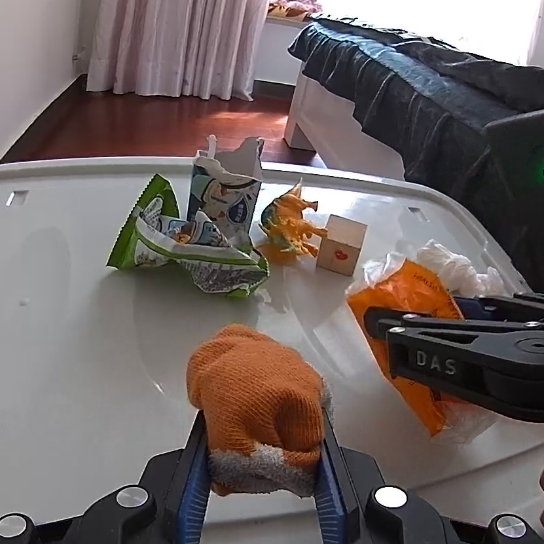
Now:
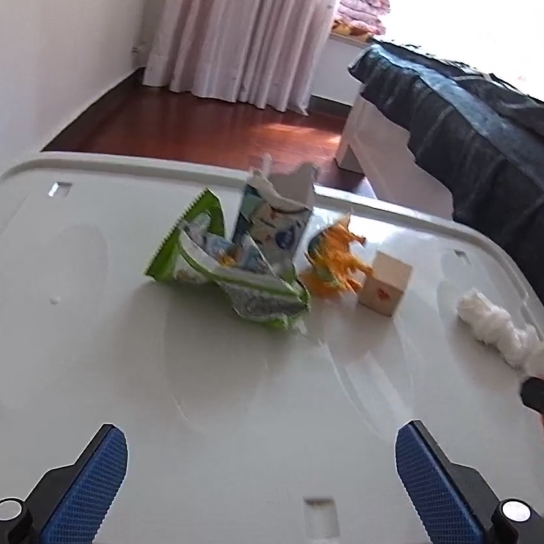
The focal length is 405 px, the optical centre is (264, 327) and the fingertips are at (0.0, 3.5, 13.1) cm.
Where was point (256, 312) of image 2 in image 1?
[218, 285]
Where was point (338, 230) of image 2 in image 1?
[290, 199]
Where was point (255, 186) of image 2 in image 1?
[203, 165]
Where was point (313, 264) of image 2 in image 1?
[269, 234]
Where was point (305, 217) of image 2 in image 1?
[254, 189]
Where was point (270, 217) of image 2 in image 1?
[221, 193]
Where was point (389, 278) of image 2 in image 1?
[345, 238]
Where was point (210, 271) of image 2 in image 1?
[168, 250]
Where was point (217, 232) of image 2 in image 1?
[171, 213]
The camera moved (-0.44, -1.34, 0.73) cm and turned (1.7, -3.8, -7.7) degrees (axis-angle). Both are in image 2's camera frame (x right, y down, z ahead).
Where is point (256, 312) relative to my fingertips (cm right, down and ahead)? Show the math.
In image 1: (218, 285)
Lens distortion: small
Corrected for the turn = (218, 285) rotated by (-1.7, 3.8, 7.7) degrees = (250, 293)
Shift in y = 293 - 312 = -19 px
Pixels from centre = 293 - 327 = -34 px
Depth = (focal length × move down - pixels from centre × move ahead) / shift = (405 × (-1.34) - (-34) × 0.73) / (-19) = (-542.7 - (-24.82)) / (-19) = -517.88 / (-19) = 27.3 cm
Right of the camera = (x - centre x) × depth / focal length = (256 - 264) × 27.3 / 405 = -0.5 cm
Down from the camera = (y - centre y) × depth / focal length = (312 - 327) × 27.3 / 405 = -1.0 cm
Offset = (right, down, depth) - fingertips = (-0.5, -1.0, 27.3) - (0.0, 3.5, 13.1) = (-0.5, -4.5, 14.2) cm
Would closing now pinch that exact spot? no
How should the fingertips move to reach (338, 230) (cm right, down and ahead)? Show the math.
In image 1: (290, 199)
Lens distortion: too large to triangulate
Depth ≈ 32.6 cm
Right of the camera ≈ 6.2 cm
Down from the camera ≈ -8.0 cm
Offset = (right, down, depth) - fingertips = (6.2, -8.0, 32.6) - (0.0, 3.5, 13.1) = (6.2, -11.5, 19.5) cm
Would closing now pinch that exact spot? no
